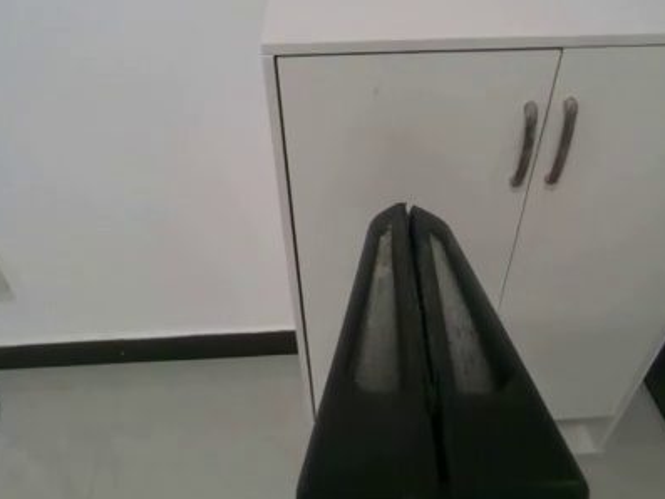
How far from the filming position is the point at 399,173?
1.519ft

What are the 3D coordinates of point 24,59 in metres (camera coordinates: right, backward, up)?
(-0.350, -0.645, 0.216)

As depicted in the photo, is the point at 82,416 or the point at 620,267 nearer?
the point at 620,267

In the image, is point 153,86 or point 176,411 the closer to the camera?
point 153,86

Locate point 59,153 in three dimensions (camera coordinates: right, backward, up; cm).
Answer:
(-35.0, -72.6, 12.3)

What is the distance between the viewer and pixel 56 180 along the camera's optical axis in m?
0.754

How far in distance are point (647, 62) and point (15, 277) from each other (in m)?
0.880

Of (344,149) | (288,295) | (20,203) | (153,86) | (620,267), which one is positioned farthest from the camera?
(288,295)

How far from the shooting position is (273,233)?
0.825 metres

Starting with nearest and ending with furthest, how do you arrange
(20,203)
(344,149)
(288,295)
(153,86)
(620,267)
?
1. (344,149)
2. (620,267)
3. (153,86)
4. (20,203)
5. (288,295)

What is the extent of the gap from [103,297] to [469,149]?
68.0cm

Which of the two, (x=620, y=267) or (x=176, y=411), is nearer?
(x=620, y=267)

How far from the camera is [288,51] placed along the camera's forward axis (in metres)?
0.384

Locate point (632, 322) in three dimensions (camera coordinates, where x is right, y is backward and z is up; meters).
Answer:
(0.349, -0.623, -0.085)

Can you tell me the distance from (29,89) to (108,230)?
0.219 metres

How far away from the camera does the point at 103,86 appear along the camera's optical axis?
2.192 feet

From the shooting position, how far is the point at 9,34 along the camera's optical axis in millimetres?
626

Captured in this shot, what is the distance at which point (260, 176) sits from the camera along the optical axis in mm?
759

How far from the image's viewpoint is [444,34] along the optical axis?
39.3 centimetres

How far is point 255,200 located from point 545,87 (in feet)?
1.508

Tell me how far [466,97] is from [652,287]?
0.335m

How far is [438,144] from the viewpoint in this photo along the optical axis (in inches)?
17.60

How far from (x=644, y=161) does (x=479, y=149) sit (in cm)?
15.3
